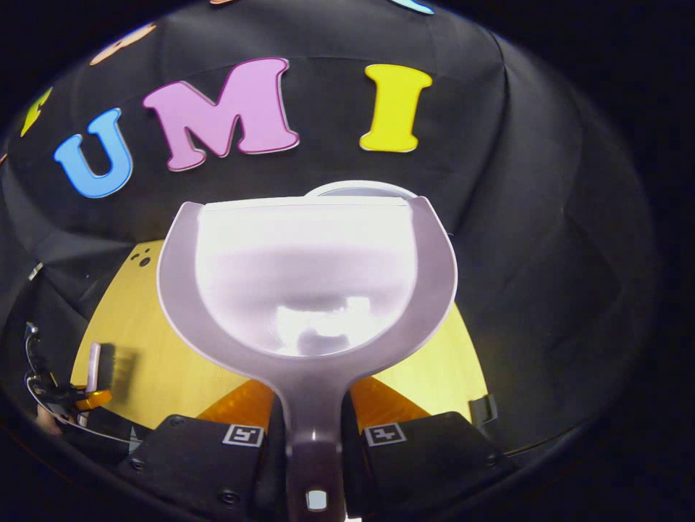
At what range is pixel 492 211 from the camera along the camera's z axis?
0.52m

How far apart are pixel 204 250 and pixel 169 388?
368 millimetres

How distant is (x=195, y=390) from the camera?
281mm

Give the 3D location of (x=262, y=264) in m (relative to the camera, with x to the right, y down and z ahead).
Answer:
(-0.062, 0.003, 0.161)

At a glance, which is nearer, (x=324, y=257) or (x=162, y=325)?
(x=324, y=257)

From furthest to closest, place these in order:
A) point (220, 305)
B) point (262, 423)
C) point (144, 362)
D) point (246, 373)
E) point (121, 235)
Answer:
point (121, 235), point (144, 362), point (220, 305), point (246, 373), point (262, 423)

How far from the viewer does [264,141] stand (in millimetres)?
391

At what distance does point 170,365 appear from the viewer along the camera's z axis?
307 mm

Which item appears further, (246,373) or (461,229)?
(461,229)

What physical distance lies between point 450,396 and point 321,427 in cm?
37.5

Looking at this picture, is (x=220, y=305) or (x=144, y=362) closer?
(x=220, y=305)

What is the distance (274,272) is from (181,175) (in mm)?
447

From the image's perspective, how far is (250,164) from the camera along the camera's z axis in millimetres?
426

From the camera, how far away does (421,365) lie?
0.37 m

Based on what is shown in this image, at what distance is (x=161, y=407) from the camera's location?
9.12 inches

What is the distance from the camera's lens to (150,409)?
0.719 feet

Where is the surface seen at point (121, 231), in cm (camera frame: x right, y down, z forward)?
(-65.5, -10.8, 43.3)

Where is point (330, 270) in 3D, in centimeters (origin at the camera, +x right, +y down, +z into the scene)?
(-1.2, 0.8, 16.7)

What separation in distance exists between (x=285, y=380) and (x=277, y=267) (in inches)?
3.54

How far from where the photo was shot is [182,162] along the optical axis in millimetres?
363

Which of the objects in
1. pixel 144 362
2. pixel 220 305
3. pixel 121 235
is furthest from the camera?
pixel 121 235

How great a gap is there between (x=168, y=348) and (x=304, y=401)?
17.02 inches

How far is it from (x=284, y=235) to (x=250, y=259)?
3.3 cm
